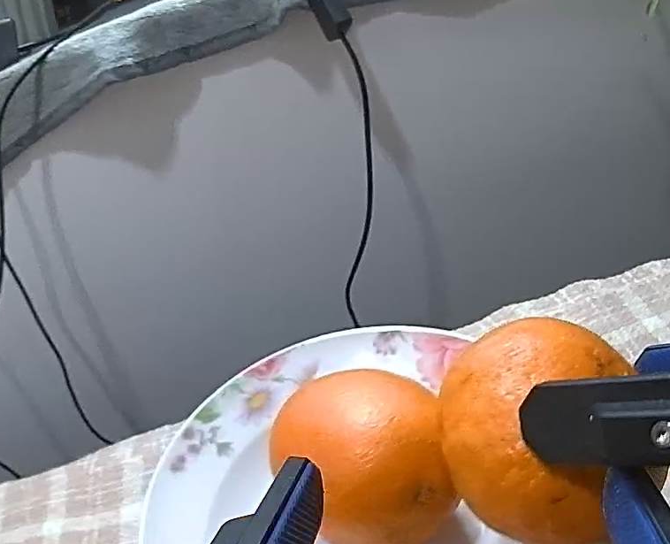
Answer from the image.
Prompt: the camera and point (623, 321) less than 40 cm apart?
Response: yep

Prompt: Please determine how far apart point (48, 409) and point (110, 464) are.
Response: ~23 cm

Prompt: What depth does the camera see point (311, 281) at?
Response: ~43 cm

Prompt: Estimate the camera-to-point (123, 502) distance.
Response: ~24 cm

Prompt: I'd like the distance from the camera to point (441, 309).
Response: ~47 cm

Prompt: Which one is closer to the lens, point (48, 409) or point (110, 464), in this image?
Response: point (110, 464)

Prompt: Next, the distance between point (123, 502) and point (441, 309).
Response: ~32 cm

